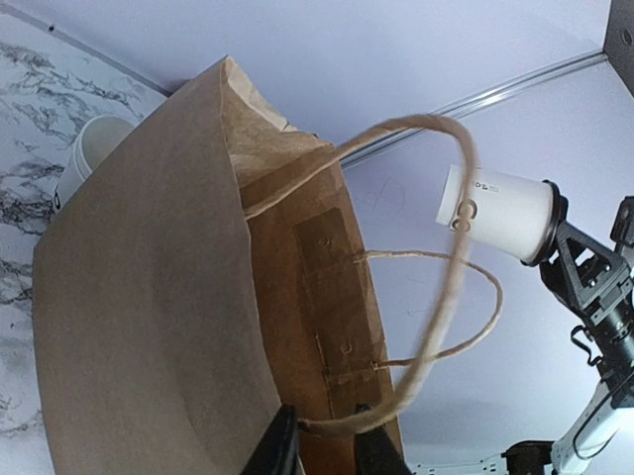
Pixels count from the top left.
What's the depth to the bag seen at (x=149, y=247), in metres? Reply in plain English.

Along the camera's viewing axis, the bag seen at (x=149, y=247) is 0.139 m out.

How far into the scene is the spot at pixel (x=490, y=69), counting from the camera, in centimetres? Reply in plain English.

From the viewpoint of this photo, the spot at pixel (x=490, y=69) is 66.8 cm away.

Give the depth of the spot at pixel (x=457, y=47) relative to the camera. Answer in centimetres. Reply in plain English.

Measured from the camera, the spot at pixel (x=457, y=47) is 59.6 cm away.

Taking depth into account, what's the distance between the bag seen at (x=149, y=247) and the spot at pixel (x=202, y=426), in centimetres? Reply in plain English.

Between the bag seen at (x=149, y=247) and the spot at pixel (x=202, y=426), the distance is 8.1 cm.

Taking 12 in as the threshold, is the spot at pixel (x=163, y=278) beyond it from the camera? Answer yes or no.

No

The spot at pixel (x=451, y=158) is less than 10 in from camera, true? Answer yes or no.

No

